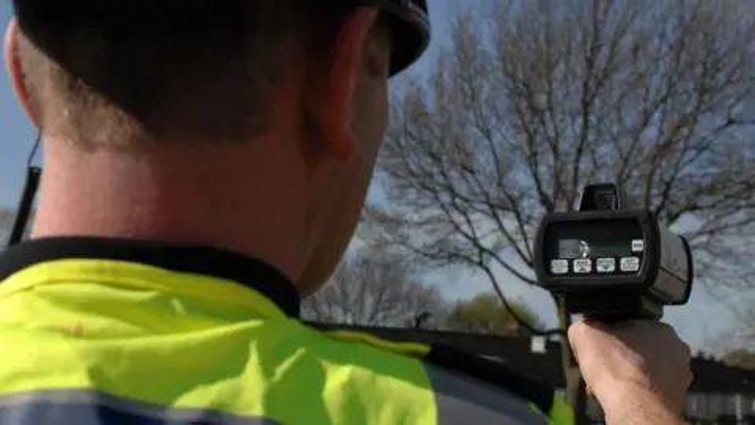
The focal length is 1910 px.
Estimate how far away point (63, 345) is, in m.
0.99
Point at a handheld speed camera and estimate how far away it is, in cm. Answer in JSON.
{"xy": [612, 258], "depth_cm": 145.8}
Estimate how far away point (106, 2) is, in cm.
104.9
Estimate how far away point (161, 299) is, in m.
1.01
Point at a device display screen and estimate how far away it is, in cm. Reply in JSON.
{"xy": [595, 246], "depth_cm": 146.6}
